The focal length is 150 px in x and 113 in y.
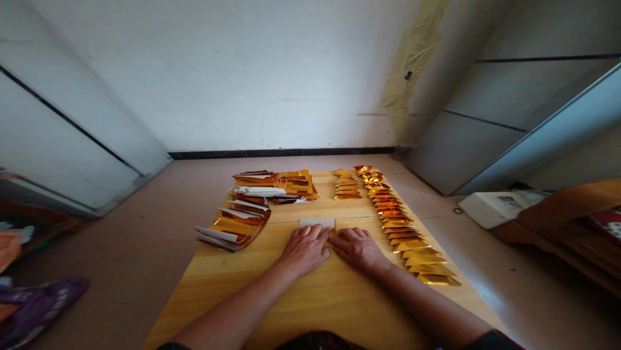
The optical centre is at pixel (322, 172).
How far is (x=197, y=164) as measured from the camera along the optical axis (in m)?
1.824

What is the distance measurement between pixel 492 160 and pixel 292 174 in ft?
4.132

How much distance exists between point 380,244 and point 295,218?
0.245 m

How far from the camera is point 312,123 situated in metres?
1.524

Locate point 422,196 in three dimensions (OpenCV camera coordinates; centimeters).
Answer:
(84.2, 26.6, 128.9)

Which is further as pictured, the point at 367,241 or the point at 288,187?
the point at 288,187

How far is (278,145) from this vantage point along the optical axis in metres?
1.600

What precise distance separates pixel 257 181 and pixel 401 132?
1.624 m

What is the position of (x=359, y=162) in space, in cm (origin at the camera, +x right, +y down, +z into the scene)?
(39.4, -14.4, 161.1)

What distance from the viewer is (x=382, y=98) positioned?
138.9 cm

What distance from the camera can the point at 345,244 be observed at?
1.148 ft

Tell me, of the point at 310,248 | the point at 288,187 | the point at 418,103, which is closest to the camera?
the point at 310,248

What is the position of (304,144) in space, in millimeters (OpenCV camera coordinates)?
(-195, -411, 1652)

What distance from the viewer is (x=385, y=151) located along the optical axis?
1.846 metres

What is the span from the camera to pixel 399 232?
1.373 ft

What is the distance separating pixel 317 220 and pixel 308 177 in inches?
7.86

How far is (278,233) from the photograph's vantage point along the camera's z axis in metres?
0.409

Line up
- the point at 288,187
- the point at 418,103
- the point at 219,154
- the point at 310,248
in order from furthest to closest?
the point at 219,154, the point at 418,103, the point at 288,187, the point at 310,248

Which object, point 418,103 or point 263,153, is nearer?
point 418,103

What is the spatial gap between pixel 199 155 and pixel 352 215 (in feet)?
6.160

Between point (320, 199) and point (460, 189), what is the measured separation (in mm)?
1294

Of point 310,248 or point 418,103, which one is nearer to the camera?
point 310,248

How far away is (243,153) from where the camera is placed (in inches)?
65.15
